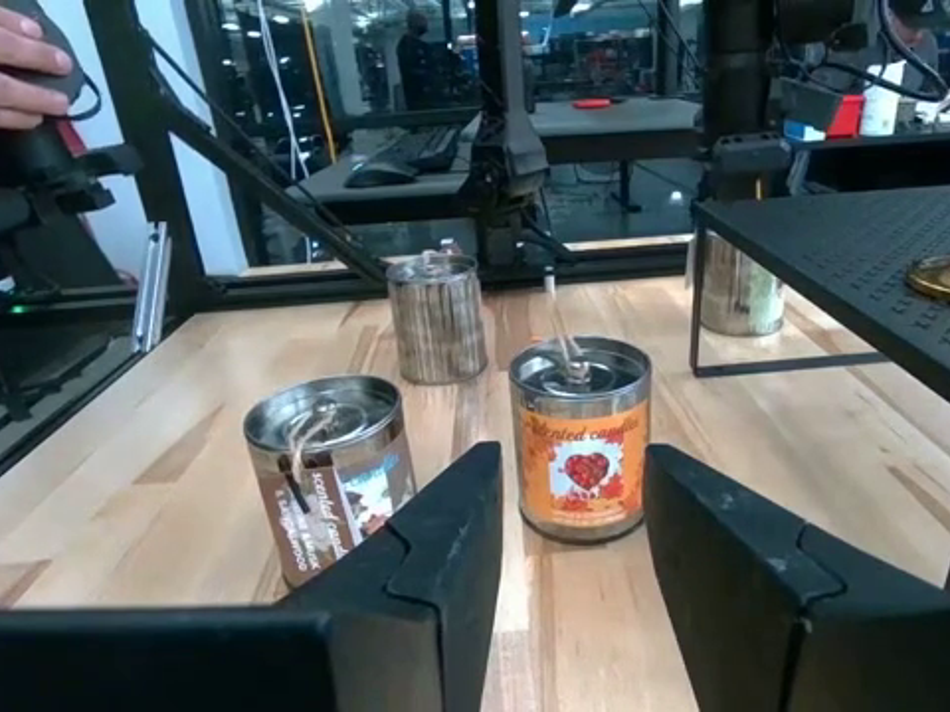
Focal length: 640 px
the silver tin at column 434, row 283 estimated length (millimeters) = 112
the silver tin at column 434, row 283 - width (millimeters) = 72
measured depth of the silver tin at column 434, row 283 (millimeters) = 517
